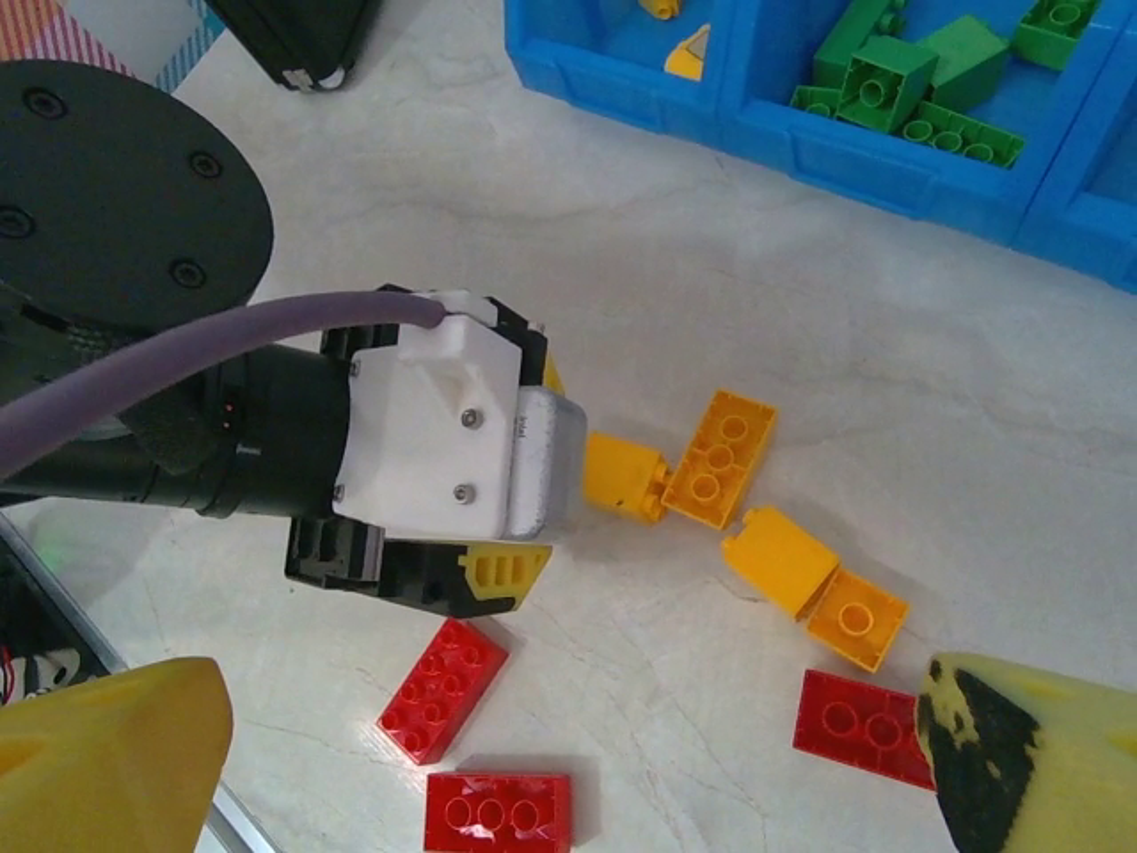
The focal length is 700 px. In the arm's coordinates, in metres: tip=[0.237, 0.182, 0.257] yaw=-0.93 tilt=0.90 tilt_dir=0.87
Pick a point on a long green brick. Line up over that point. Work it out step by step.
Long green brick: at (826, 66)
Spot straight below the gripper: (723, 720)
Error right in the picture ≈ 0.092 m
Error up in the picture ≈ 0.323 m
Picture right, in the arm's axes = (cos(yaw), sin(yaw)) = (cos(-0.93), sin(-0.93)) = (0.598, -0.802)
Picture up, in the arm's axes = (-sin(yaw), cos(yaw)) = (0.802, 0.598)
Move = error right × picture right + error up × picture up = 0.092 × (0.598, -0.802) + 0.323 × (0.802, 0.598) = (0.314, 0.119) m
New position = tip + move = (0.237, 0.182) + (0.314, 0.119) = (0.551, 0.301) m
Length of the move = √(0.314² + 0.119²) = 0.336 m
Lined up before the move (within 0.02 m)? 0.336 ≥ 0.02, so no
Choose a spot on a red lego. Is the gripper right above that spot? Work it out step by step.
Red lego: at (858, 724)
Spot straight below the gripper: (723, 720)
Error right in the picture ≈ 0.054 m
Error up in the picture ≈ -0.003 m
Picture right, in the arm's axes = (cos(yaw), sin(yaw)) = (cos(-0.93), sin(-0.93)) = (0.598, -0.802)
Picture up, in the arm's axes = (-sin(yaw), cos(yaw)) = (0.802, 0.598)
Move = error right × picture right + error up × picture up = 0.054 × (0.598, -0.802) + (-0.003) × (0.802, 0.598) = (0.030, -0.045) m
New position = tip + move = (0.237, 0.182) + (0.030, -0.045) = (0.267, 0.137) m
Length of the move = √(0.030² + (-0.045)²) = 0.054 m
Lined up (within 0.02 m)? 0.054 ≥ 0.02, so no
